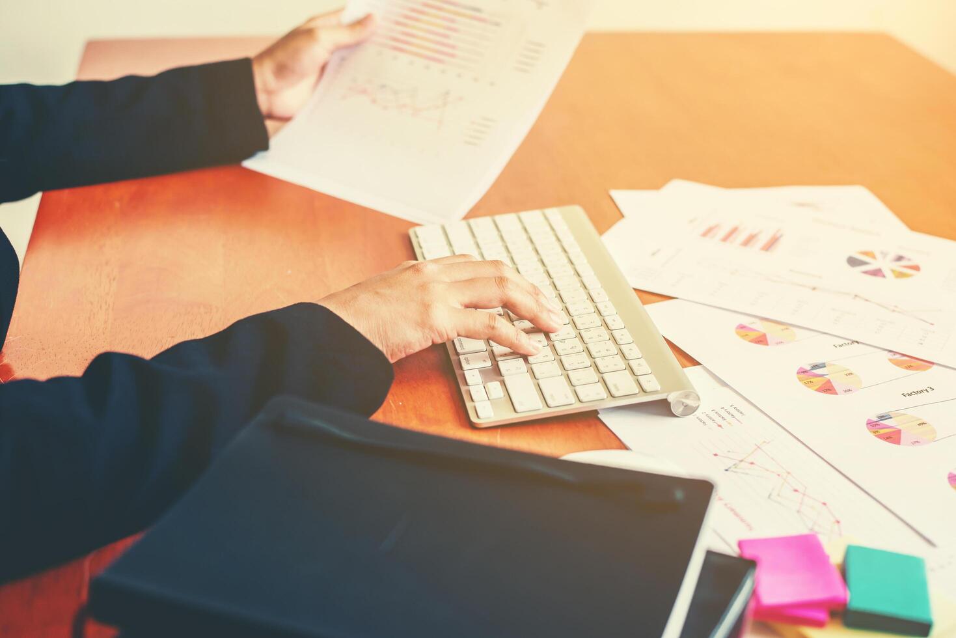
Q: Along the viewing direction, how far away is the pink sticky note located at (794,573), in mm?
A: The pink sticky note located at (794,573) sits about 745 millimetres away.
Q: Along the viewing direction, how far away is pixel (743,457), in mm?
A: Pixel (743,457) sits about 854 millimetres away.
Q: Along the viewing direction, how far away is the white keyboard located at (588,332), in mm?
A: The white keyboard located at (588,332) sits about 950 millimetres away.
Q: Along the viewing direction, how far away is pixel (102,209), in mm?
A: Pixel (102,209) sits about 1140 millimetres away.
